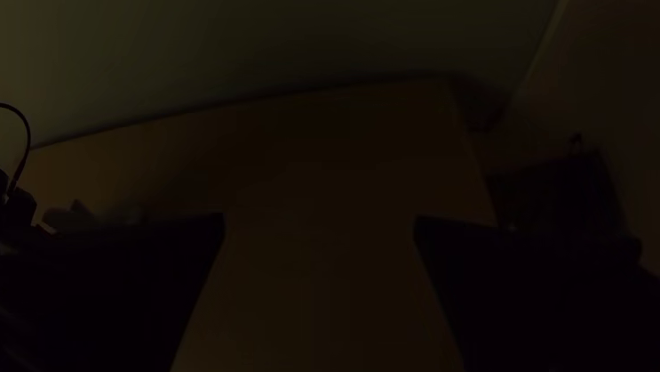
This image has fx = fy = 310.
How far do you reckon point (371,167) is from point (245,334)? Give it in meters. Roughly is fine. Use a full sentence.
The straight-line distance between point (371,167) and point (245,334) is 0.32 m.
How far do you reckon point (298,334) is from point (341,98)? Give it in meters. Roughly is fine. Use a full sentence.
The straight-line distance between point (298,334) and point (341,98) is 0.40 m.
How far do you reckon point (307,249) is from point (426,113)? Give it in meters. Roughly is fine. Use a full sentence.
The straight-line distance between point (307,249) and point (426,113) is 0.31 m.
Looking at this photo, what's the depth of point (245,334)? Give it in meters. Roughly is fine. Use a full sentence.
The distance from the camera to point (245,334) is 0.39 m.
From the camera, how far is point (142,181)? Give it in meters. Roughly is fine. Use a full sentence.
The camera sees point (142,181) at a depth of 0.50 m.
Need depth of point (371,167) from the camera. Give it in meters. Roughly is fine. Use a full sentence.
The scene depth at point (371,167) is 0.48 m.
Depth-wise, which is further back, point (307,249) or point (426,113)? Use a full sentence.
Comparing how far point (307,249) and point (426,113) are from the camera, the farther is point (426,113).
